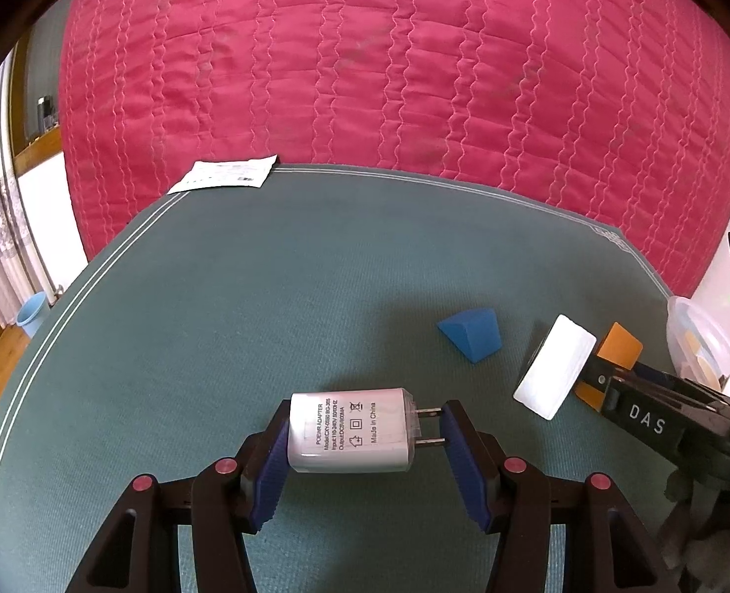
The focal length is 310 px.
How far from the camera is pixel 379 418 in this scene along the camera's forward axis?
10.0cm

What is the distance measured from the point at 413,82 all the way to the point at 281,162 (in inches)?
9.29

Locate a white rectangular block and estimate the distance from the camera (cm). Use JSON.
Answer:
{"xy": [554, 367], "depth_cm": 15.0}

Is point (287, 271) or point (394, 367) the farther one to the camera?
point (287, 271)

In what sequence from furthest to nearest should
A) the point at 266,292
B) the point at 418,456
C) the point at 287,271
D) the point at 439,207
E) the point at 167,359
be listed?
the point at 439,207 → the point at 287,271 → the point at 266,292 → the point at 167,359 → the point at 418,456

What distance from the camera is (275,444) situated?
84 mm

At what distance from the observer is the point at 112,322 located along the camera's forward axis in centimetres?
17.2

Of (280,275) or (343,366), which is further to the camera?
(280,275)

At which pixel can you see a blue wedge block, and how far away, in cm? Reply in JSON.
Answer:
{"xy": [470, 339], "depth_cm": 17.4}

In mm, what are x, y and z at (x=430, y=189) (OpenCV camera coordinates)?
(88, -147, 393)

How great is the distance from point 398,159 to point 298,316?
0.343 m

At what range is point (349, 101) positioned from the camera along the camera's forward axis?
38.4cm

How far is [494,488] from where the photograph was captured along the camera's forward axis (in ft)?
0.200

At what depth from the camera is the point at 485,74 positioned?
34.0 centimetres

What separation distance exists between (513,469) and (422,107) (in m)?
0.461

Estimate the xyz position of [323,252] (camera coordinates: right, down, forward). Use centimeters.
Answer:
(-3.5, -3.8, 25.4)

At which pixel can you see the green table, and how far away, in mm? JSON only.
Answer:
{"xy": [222, 324], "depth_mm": 182}

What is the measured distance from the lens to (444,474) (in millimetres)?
122

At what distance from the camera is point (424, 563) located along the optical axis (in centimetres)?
8.9

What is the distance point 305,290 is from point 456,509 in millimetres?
168

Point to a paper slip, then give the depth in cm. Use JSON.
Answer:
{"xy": [224, 174], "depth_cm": 38.7}

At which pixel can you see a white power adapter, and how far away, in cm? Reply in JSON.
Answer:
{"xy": [349, 429], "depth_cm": 9.8}
